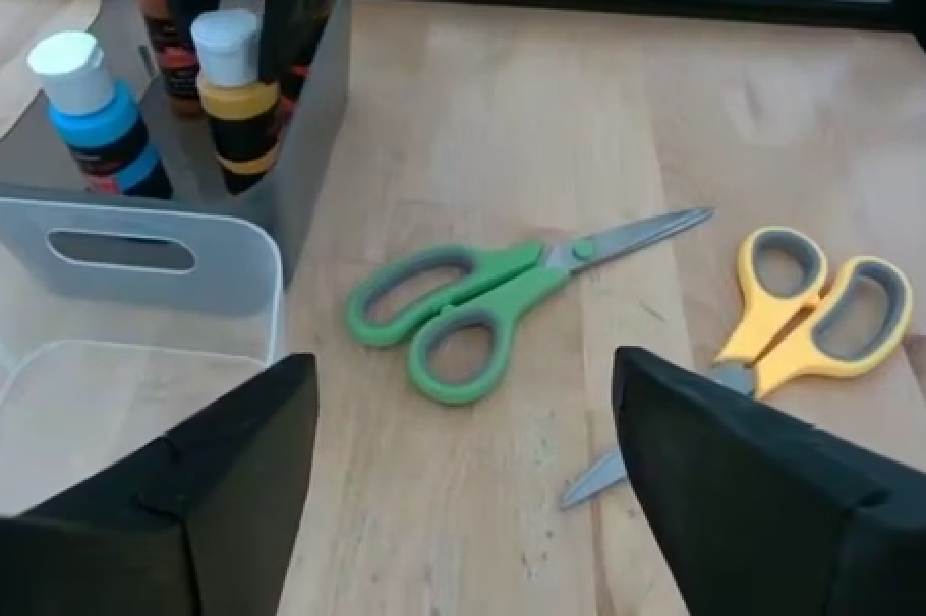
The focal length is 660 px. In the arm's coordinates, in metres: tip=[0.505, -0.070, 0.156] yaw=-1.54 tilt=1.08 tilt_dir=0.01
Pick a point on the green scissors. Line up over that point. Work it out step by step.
Green scissors: pixel (524, 271)
Where the gripper would land: below the image
Gap right in the image ≈ 0.050 m
Gap up in the image ≈ 0.142 m
Image right, in the arm's axes = (cos(yaw), sin(yaw)) = (cos(-1.54), sin(-1.54)) = (0.031, -1.000)
Image up, in the arm's axes = (-sin(yaw), cos(yaw)) = (1.000, 0.031)
Move = gap right · image right + gap up · image up = 0.050 · (0.031, -1.000) + 0.142 · (1.000, 0.031) = (0.144, -0.046) m
Target = tip + move = (0.505, -0.070) + (0.144, -0.046) = (0.649, -0.116) m
Length of the move = √(0.144² + (-0.046)²) = 0.151 m
Lined up to begin with (within 0.02 m)? 0.151 ≥ 0.02, so no
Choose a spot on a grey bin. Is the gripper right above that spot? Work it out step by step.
Grey bin: pixel (21, 167)
Where the gripper would land: below the image
Gap right in the image ≈ -0.171 m
Gap up in the image ≈ 0.159 m
Image right, in the arm's axes = (cos(yaw), sin(yaw)) = (cos(-1.54), sin(-1.54)) = (0.031, -1.000)
Image up, in the arm's axes = (-sin(yaw), cos(yaw)) = (1.000, 0.031)
Move = gap right · image right + gap up · image up = -0.171 · (0.031, -1.000) + 0.159 · (1.000, 0.031) = (0.154, 0.176) m
Target = tip + move = (0.505, -0.070) + (0.154, 0.176) = (0.659, 0.106) m
Length of the move = √(0.154² + 0.176²) = 0.234 m
Lined up (within 0.02 m)? 0.234 ≥ 0.02, so no
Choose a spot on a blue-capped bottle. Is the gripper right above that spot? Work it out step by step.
Blue-capped bottle: pixel (94, 110)
Where the gripper would land: below the image
Gap right in the image ≈ -0.132 m
Gap up in the image ≈ 0.164 m
Image right, in the arm's axes = (cos(yaw), sin(yaw)) = (cos(-1.54), sin(-1.54)) = (0.031, -1.000)
Image up, in the arm's axes = (-sin(yaw), cos(yaw)) = (1.000, 0.031)
Move = gap right · image right + gap up · image up = -0.132 · (0.031, -1.000) + 0.164 · (1.000, 0.031) = (0.160, 0.137) m
Target = tip + move = (0.505, -0.070) + (0.160, 0.137) = (0.665, 0.067) m
Length of the move = √(0.160² + 0.137²) = 0.211 m
Lined up (within 0.02 m)? 0.211 ≥ 0.02, so no
